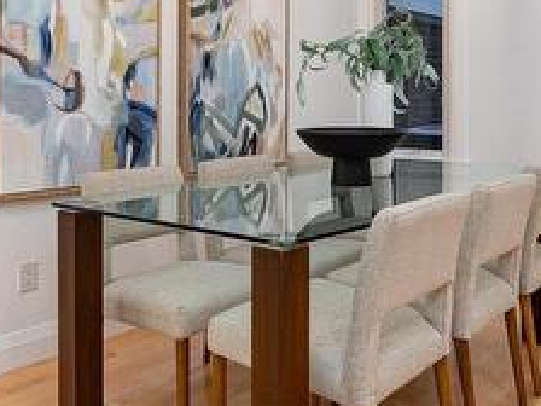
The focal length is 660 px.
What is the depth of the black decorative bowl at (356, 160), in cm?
242.8
